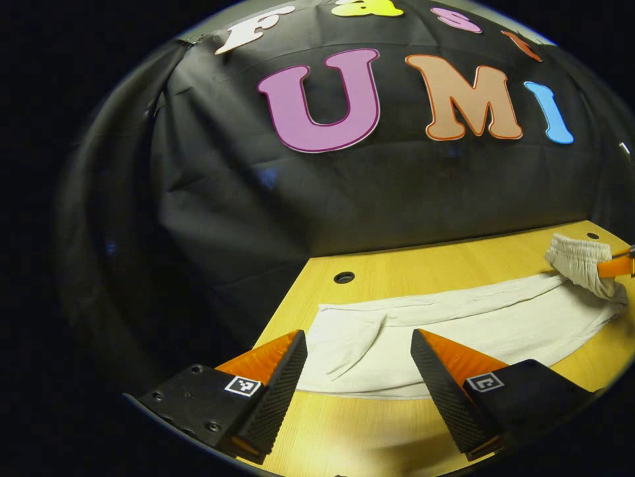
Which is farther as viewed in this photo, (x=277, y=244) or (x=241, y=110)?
(x=277, y=244)

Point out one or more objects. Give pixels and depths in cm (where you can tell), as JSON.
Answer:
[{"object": "black cloth wall", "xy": [366, 192], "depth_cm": 52.3}, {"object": "bunched elastic waist", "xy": [581, 262]}, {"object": "wooden table", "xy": [399, 265], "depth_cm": 51.0}]

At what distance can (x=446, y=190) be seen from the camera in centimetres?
46.7

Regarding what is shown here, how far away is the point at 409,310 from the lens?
13.04 inches

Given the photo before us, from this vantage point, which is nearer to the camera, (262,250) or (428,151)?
(428,151)

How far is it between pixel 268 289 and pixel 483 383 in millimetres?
708

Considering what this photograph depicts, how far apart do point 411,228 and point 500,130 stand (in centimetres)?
43.3

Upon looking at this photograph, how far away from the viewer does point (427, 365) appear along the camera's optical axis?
9.2cm

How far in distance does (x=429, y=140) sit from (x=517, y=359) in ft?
1.79

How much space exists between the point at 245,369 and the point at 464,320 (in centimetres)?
32.8

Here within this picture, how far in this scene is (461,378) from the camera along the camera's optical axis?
59 mm

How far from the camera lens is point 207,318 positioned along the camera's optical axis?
66.6 cm

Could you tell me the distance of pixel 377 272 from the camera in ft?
1.67

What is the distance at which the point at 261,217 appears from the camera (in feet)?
1.99

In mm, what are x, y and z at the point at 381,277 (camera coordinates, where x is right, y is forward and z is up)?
(150, 479, -107)

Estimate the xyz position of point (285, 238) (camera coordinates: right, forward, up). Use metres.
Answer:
(-0.097, 0.633, -0.001)

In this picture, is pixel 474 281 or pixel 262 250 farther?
pixel 262 250

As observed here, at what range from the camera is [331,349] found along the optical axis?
29.2cm
